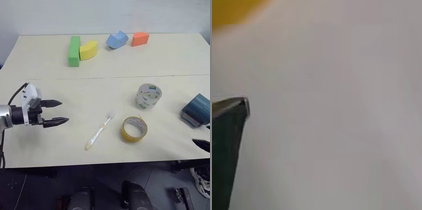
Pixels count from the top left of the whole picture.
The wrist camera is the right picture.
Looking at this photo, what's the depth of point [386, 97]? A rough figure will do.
20 cm
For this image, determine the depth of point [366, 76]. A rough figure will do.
21 cm
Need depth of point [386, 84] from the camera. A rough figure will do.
21 cm
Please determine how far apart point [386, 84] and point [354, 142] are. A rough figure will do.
3 cm
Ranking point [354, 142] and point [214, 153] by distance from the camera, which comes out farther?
point [354, 142]
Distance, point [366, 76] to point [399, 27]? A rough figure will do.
3 cm
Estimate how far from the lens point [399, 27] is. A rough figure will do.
22 cm
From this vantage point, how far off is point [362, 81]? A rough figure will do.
21 cm
